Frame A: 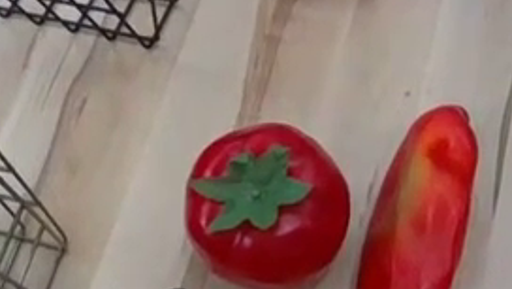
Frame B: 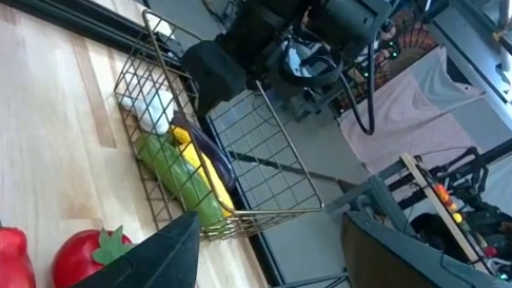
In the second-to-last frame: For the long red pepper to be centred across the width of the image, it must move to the left.
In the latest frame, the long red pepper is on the left.
